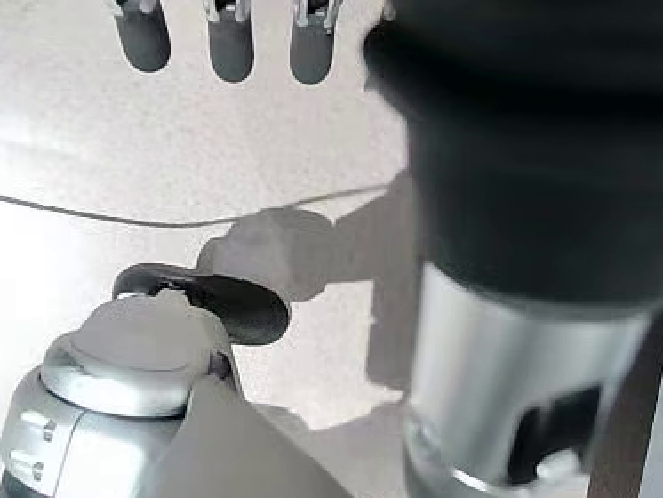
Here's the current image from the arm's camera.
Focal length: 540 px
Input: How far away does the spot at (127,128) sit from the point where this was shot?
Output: Somewhere near 23.1 inches.
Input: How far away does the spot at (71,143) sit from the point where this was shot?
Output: Somewhere near 22.3 inches.
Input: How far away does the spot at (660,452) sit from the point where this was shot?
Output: Somewhere near 25.1 inches.
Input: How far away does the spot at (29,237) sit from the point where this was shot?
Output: Somewhere near 21.8 inches.
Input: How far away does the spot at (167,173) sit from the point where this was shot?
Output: Somewhere near 23.7 inches.
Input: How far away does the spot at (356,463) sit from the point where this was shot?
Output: Somewhere near 26.7 inches.
